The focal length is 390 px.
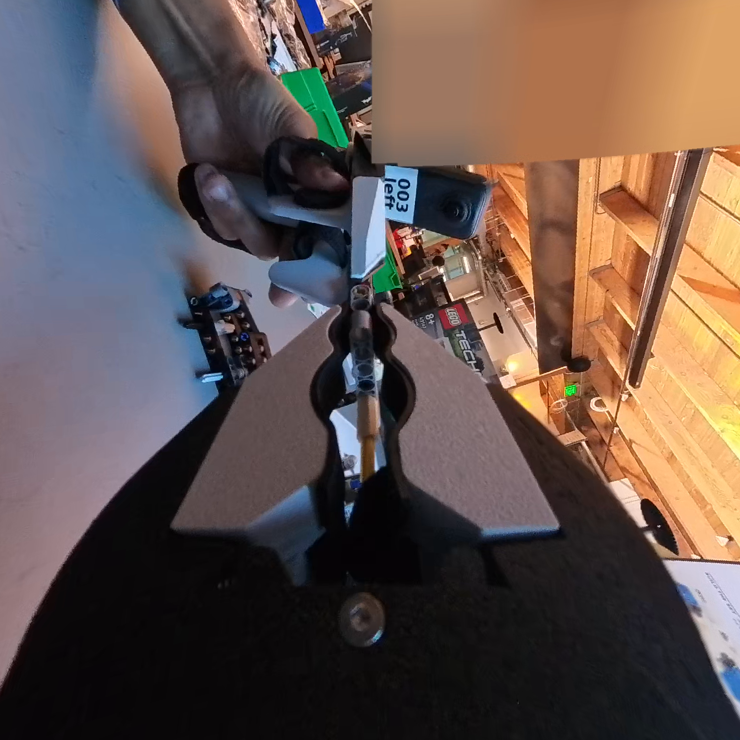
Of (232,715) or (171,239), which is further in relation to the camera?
(171,239)

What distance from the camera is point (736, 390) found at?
400.1 centimetres

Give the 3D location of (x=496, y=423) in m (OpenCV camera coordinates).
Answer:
(0.027, 0.011, 0.085)

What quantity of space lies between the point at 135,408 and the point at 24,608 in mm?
78

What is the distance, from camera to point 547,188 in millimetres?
4595

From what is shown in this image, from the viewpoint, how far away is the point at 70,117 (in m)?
0.19

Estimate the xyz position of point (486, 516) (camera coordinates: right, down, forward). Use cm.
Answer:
(2.0, 2.4, 6.7)

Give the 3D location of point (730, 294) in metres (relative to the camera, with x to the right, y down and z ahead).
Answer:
(3.221, -0.693, 3.485)

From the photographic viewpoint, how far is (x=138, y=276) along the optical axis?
0.20m

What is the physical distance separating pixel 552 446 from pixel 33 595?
0.15 metres

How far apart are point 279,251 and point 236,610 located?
22.5cm

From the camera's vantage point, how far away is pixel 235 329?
0.27 m

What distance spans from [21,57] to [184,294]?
0.13m

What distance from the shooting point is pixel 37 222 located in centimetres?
15.4

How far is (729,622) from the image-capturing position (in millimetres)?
442

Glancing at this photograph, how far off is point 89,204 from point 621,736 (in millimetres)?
246

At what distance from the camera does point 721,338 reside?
12.863 feet

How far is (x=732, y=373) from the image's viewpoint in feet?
13.05

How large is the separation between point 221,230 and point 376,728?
254mm
